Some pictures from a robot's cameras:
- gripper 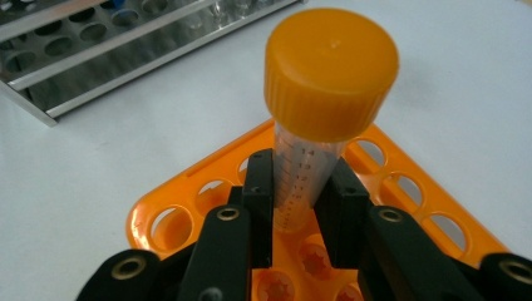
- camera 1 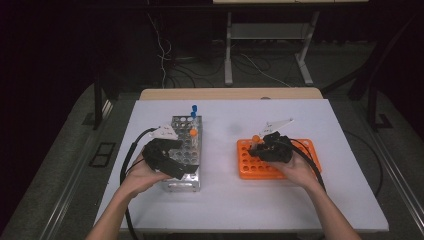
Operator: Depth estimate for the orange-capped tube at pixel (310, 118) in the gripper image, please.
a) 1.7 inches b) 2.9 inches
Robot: a) 1.7 inches
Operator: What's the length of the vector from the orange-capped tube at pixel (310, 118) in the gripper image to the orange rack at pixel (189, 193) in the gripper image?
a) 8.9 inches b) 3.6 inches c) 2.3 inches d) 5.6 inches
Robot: b) 3.6 inches
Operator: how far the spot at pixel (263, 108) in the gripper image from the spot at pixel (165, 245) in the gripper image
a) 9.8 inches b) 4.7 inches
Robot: b) 4.7 inches
